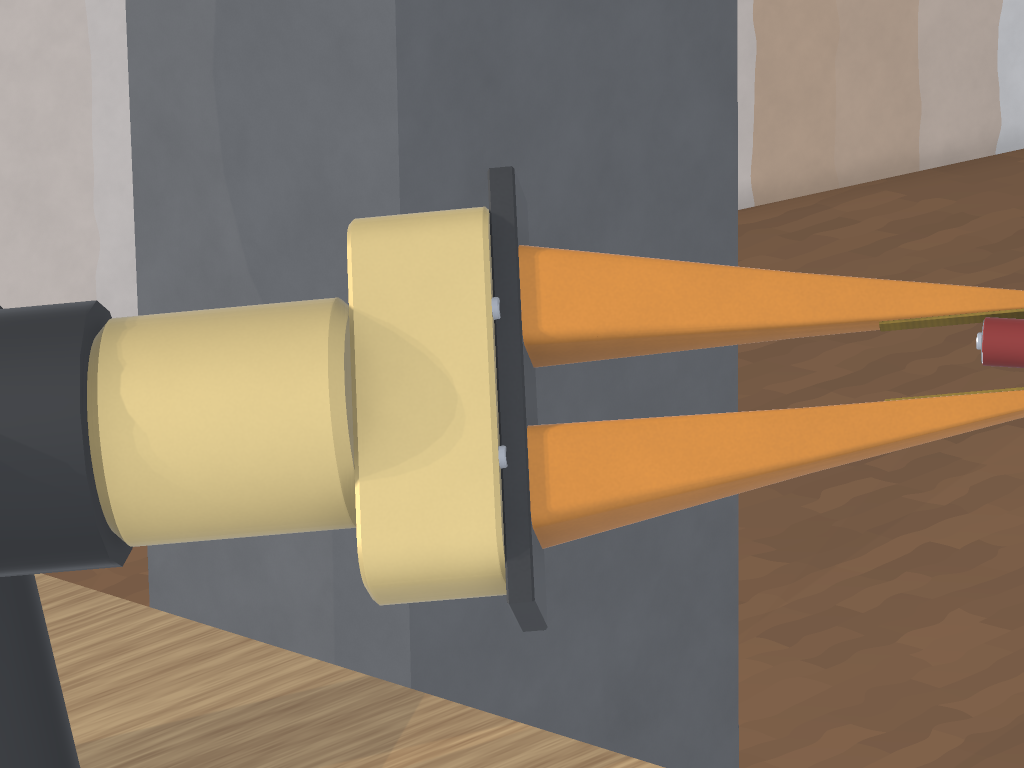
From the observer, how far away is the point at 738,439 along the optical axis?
3.291ft

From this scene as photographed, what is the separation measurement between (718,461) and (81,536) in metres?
0.138

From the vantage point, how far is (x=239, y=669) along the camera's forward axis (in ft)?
6.145

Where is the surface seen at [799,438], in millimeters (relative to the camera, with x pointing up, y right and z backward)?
(-12, 61, -1003)

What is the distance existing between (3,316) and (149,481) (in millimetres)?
52

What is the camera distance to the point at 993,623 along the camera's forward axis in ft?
14.284

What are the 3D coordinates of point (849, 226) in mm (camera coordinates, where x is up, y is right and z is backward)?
(192, 412, -5723)

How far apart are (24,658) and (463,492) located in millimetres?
334

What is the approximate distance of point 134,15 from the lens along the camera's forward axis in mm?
2877

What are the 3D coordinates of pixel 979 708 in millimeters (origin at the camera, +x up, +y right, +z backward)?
(-287, 413, -4143)

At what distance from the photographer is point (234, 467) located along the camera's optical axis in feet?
3.292

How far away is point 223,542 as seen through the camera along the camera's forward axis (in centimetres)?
293.2

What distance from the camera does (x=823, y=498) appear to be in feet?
15.469

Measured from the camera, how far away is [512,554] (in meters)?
0.997

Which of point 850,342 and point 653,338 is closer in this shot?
point 653,338

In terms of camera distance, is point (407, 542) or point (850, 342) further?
point (850, 342)

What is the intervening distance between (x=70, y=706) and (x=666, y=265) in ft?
2.815

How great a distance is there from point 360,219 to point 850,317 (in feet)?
0.359

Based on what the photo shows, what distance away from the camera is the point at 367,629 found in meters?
2.860

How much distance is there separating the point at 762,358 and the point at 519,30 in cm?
240.4
